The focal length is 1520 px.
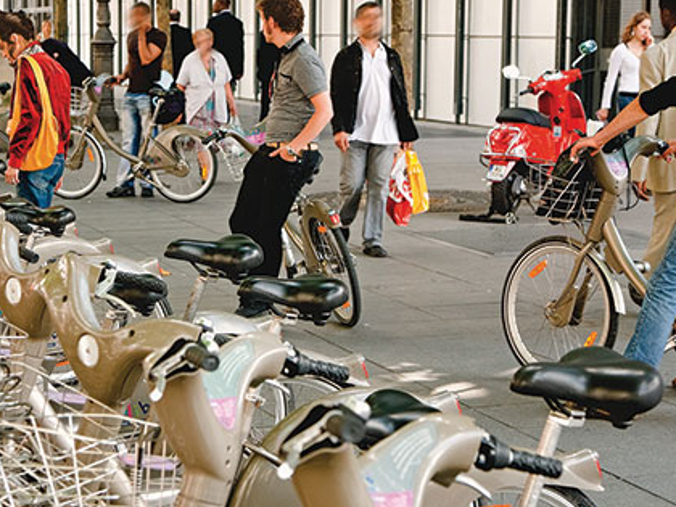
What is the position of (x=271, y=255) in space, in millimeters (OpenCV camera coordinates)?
(-367, 9, 8352)

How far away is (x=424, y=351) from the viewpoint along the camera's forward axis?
8008 mm

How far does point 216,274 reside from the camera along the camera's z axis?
4.45 meters

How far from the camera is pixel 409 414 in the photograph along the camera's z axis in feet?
8.85

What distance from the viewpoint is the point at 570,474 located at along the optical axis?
3.60m

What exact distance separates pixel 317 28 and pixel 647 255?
19964 mm

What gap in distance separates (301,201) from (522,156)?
454 cm

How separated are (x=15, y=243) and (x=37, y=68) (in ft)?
16.8

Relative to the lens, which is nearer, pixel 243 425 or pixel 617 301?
pixel 243 425

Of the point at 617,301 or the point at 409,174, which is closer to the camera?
the point at 617,301

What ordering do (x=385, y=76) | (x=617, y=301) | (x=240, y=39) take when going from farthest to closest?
(x=240, y=39), (x=385, y=76), (x=617, y=301)

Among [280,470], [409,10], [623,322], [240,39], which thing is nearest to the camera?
[280,470]

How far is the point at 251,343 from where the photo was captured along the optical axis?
2904 mm

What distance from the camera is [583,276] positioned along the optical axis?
735cm

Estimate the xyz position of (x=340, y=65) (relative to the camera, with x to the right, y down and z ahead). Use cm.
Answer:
(2, -130, 1053)

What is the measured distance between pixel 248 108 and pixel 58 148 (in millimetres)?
19167

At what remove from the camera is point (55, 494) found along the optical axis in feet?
8.79

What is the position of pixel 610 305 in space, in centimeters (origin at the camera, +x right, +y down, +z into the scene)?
(126, 24, 711)

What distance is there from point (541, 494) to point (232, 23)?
13.5 meters

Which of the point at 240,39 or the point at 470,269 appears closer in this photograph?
the point at 470,269

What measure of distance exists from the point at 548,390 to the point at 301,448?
683mm

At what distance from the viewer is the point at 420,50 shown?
24575mm

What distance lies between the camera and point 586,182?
7228 millimetres
